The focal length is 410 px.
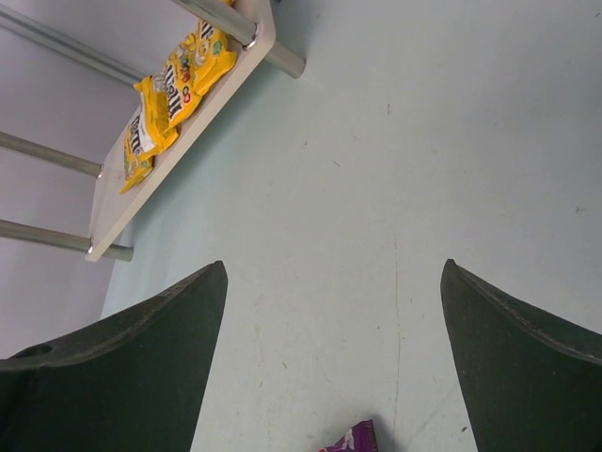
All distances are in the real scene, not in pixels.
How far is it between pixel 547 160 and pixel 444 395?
152 millimetres

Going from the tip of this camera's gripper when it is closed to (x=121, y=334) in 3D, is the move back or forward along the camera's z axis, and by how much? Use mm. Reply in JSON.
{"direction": "back", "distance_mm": 63}

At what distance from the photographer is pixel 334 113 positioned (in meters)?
0.389

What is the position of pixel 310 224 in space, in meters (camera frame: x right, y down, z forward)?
(0.010, -0.001, 0.374)

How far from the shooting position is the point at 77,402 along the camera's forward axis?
0.066m

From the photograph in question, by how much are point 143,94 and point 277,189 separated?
0.249 metres

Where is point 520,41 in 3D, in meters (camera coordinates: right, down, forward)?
(0.145, -0.122, 0.254)

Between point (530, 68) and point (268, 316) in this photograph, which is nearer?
point (530, 68)

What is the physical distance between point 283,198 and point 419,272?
0.187m

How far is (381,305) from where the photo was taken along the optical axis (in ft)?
0.950

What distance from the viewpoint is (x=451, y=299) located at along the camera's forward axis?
13.1cm

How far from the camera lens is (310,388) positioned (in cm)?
32.2

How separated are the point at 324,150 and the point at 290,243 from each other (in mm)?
95

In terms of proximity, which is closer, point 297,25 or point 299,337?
point 299,337

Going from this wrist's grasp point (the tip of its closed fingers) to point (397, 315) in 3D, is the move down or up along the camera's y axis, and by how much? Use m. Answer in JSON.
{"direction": "down", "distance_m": 0.045}

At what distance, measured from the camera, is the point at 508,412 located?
88mm

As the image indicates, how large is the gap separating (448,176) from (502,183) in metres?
0.040

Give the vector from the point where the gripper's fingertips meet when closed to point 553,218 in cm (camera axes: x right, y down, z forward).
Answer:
(12.8, -2.1, 6.4)

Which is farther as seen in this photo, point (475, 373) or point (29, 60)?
point (29, 60)

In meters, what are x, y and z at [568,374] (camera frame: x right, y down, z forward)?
(0.045, 0.025, 0.065)

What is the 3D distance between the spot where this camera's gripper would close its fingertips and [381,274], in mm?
156

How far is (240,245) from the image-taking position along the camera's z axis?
1.509ft

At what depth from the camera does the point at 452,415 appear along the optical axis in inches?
9.03

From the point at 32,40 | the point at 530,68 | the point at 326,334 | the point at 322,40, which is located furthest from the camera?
the point at 32,40

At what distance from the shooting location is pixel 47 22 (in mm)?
768

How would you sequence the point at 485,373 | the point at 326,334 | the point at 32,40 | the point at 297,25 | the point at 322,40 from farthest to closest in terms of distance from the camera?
the point at 32,40 → the point at 297,25 → the point at 322,40 → the point at 326,334 → the point at 485,373

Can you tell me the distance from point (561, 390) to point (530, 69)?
24.1cm
